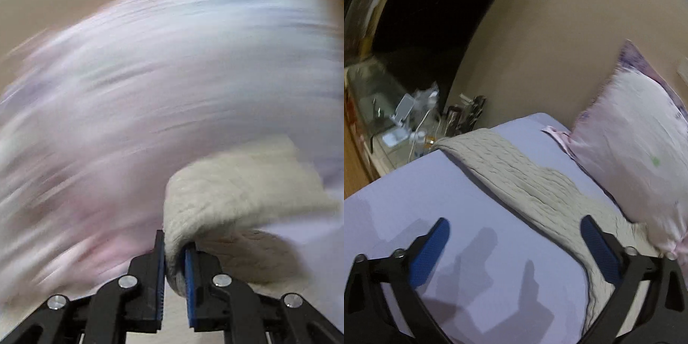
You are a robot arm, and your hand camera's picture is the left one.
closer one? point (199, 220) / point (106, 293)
point (106, 293)
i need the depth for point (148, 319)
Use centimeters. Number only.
6.5
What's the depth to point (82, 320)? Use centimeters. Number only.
6.2
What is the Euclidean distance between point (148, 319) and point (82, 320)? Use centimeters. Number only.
2.3
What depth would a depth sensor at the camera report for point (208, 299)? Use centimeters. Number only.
7.4
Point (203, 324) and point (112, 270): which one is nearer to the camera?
point (203, 324)
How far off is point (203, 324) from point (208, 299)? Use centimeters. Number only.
1.0
